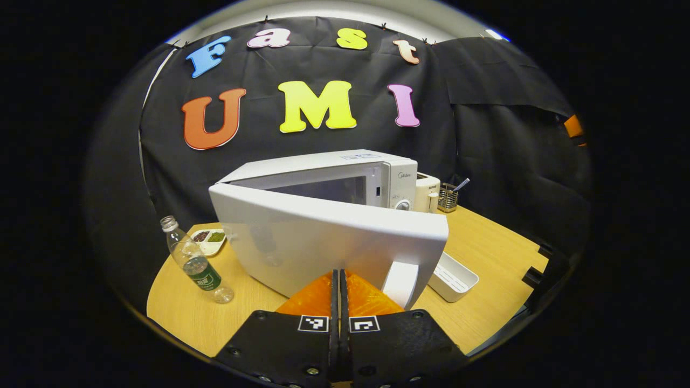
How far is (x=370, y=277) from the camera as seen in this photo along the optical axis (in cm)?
13.9

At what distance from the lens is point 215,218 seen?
0.611 m

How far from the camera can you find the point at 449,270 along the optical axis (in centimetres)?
29.7

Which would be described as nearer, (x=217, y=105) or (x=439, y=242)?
(x=439, y=242)

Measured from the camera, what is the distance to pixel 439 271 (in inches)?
12.10

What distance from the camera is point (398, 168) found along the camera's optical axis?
326mm

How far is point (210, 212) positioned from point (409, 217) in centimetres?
79.9

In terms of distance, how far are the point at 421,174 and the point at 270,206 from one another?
1.667 ft

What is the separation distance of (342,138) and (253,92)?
1.595ft

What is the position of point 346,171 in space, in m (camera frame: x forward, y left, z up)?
(0.324, -0.006, 0.056)

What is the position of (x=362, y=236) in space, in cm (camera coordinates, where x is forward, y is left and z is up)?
(12.3, -1.4, -3.4)

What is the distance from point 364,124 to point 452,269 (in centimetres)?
75.8

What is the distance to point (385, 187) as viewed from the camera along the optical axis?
346mm

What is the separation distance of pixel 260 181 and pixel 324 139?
535 millimetres

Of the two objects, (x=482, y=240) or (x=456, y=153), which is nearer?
(x=482, y=240)

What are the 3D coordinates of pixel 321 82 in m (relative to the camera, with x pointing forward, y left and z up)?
(0.640, 0.105, 0.616)

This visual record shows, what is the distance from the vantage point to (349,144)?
2.538ft

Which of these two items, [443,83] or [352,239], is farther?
[443,83]

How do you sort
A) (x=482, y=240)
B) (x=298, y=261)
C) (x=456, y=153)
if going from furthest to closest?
(x=456, y=153) → (x=482, y=240) → (x=298, y=261)

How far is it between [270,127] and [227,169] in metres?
0.272

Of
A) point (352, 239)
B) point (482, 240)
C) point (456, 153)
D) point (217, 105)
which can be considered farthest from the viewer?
point (456, 153)

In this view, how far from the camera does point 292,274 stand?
0.639 feet

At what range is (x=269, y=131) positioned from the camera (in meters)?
0.630
